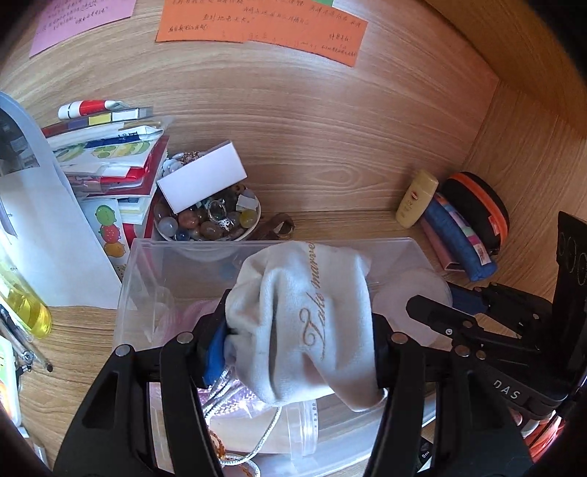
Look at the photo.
Operator: At what distance from the camera does the white velvet pouch @ column 304, row 315 appear in centimeters? A rough figure will do.
Robot: roughly 8 cm
Operator: Say whether the white box @ column 201, row 179 is located less than 40 cm from the camera that shot this. Return a boolean.
Robot: true
Operator: Estimate the distance from the camera to the point at column 284, row 43. I need it in centimeters. A rough figure will do.
Robot: roughly 16 cm
Operator: Is the point at column 293, row 292 in excess of 10 cm from the lens? Return a boolean.
Robot: false
Operator: Which is nearer to the camera, would you say: the point at column 309, row 170 or the point at column 116, row 258?
Robot: the point at column 116, row 258
Operator: Depth of the point at column 172, row 340 from the viewer in centimeters? A rough figure will do.
Robot: roughly 7 cm
Operator: Which lies at a shorter distance from the camera: the point at column 454, row 180 or the point at column 258, row 378?
Robot: the point at column 258, row 378
Operator: Calculate the distance from the white velvet pouch @ column 304, row 315 to the white box @ column 201, row 179. I need it in centimeters. A rough figure will do.
Robot: roughly 14 cm
